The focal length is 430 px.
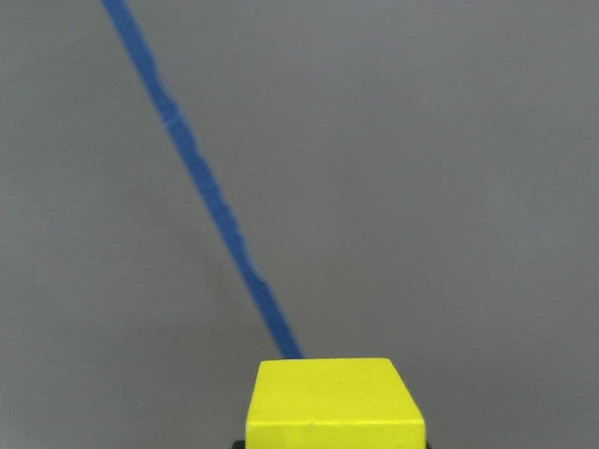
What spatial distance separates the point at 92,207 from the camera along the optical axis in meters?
0.215

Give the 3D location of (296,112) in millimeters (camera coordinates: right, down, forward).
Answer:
(-2, -56, 215)

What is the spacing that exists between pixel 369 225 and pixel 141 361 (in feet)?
0.440

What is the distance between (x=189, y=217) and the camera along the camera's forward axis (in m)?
0.217

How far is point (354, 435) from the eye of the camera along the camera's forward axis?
0.124 m

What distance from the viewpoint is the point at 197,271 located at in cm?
21.8

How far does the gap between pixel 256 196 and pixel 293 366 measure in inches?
3.48

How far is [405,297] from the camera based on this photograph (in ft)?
0.731

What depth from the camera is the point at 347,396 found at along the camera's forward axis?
0.460ft

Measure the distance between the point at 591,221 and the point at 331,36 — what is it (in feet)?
0.535

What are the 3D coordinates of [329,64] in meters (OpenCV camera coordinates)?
(0.015, -0.080, 0.214)

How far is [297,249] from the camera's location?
0.219m

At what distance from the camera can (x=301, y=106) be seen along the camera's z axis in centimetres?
21.5

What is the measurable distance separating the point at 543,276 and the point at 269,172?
151 mm

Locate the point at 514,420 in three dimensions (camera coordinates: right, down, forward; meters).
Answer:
(0.113, 0.103, 0.229)

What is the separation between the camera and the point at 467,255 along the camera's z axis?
0.730 ft

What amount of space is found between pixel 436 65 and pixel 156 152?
145 millimetres

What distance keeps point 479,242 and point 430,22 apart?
113 mm
